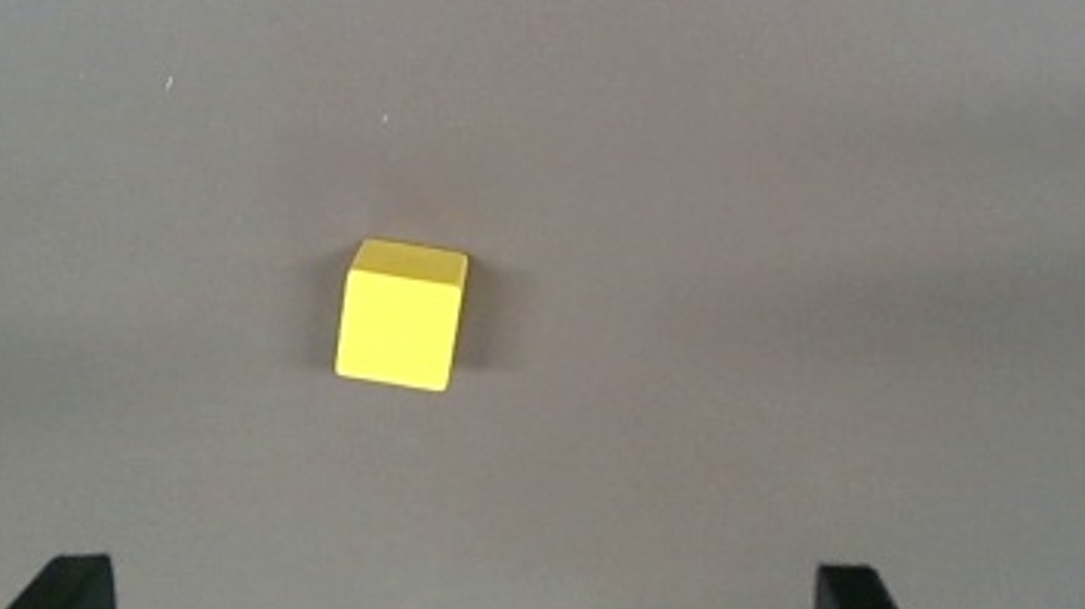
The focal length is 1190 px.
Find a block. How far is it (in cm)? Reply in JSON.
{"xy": [407, 287], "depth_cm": 50.2}
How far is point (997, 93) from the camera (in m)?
0.539
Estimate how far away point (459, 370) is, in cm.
57.0
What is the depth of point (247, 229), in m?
0.553
